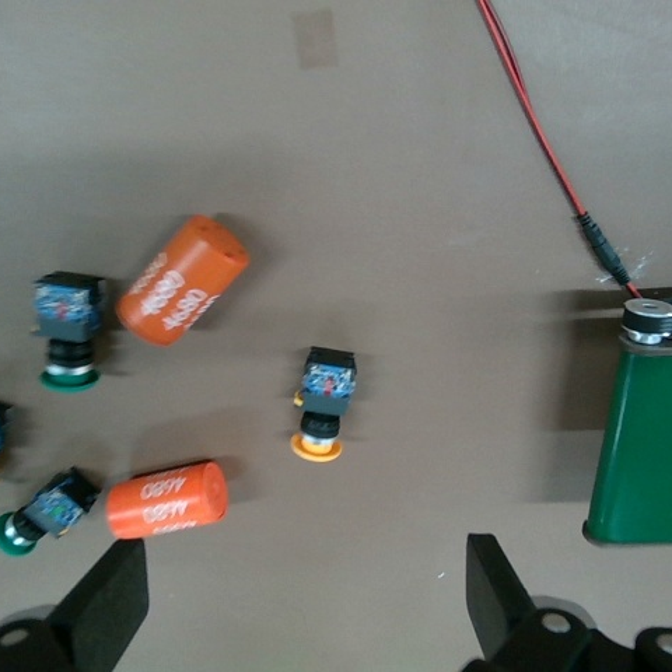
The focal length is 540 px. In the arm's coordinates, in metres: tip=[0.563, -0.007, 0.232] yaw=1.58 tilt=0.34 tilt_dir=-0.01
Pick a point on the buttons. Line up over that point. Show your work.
Buttons: at (319, 406)
Going straight down, the gripper lands at: (331, 290)
Offset right in the picture ≈ -0.010 m
Offset up in the picture ≈ -0.076 m
Picture right, in the arm's axes = (cos(yaw), sin(yaw)) = (cos(1.58), sin(1.58)) = (-0.009, 1.000)
Picture up, in the arm's axes = (-sin(yaw), cos(yaw)) = (-1.000, -0.009)
Move = offset right × picture right + offset up × picture up = -0.010 × (-0.009, 1.000) + (-0.076) × (-1.000, -0.009) = (0.076, -0.009) m
Goal = tip + move = (0.563, -0.007) + (0.076, -0.009) = (0.639, -0.016) m
Length of the move = √(0.076² + (-0.009)²) = 0.077 m
Lined up to begin with (within 0.02 m)? 0.077 ≥ 0.02, so no
